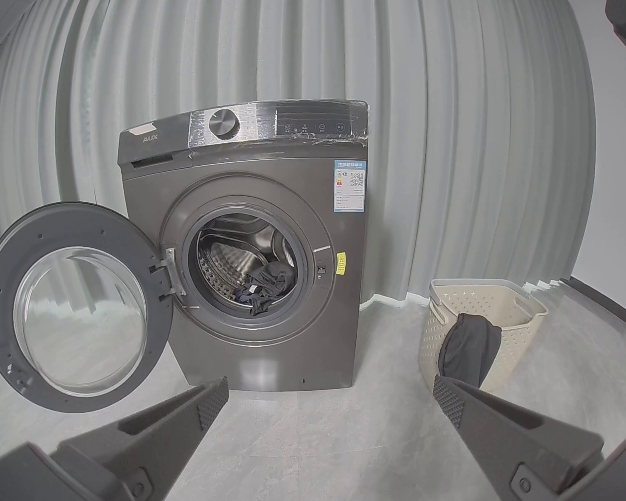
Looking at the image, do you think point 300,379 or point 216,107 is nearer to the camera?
point 216,107

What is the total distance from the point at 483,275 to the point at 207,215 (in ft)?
5.06

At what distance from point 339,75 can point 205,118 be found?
30.54 inches

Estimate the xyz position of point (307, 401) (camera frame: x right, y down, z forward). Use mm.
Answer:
(-24, 507, 641)

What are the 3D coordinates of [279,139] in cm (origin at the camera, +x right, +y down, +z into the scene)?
(-6.9, -22.5, 42.3)

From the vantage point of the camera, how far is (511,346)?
49.3 cm

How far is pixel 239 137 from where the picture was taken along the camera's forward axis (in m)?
0.42

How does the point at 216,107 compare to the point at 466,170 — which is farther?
the point at 466,170

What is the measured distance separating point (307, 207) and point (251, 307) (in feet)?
1.15

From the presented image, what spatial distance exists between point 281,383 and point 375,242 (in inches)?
31.68

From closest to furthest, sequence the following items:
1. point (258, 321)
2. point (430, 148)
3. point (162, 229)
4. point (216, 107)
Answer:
point (216, 107) < point (162, 229) < point (258, 321) < point (430, 148)

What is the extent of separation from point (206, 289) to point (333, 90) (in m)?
0.96

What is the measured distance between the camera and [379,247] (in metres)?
1.16

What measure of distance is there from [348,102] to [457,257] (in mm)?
1133

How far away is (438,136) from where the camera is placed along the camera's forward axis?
0.94 metres

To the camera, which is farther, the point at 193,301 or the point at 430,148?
the point at 430,148

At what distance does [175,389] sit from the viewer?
65.3 cm

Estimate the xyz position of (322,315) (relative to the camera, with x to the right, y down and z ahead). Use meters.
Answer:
(0.025, 0.174, 0.567)

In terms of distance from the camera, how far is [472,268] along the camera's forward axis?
1.20 metres

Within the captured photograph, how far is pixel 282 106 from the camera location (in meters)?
0.41

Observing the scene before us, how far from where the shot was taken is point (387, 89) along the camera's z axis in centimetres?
89.3

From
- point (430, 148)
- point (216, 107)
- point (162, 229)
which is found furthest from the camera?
point (430, 148)

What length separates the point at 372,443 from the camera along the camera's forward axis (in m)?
0.48
